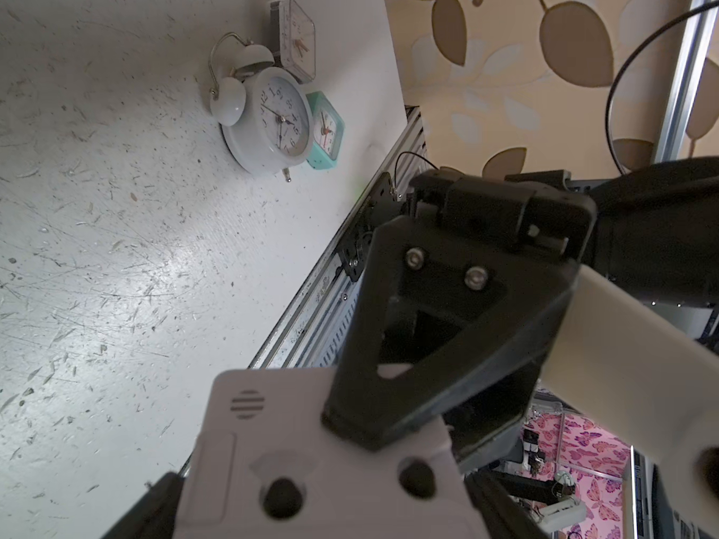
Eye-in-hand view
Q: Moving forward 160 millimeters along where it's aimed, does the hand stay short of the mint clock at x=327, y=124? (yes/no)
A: yes
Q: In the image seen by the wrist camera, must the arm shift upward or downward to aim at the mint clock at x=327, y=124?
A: In the camera picture, the jaws need to travel toward the mint clock at x=327, y=124 by going up.
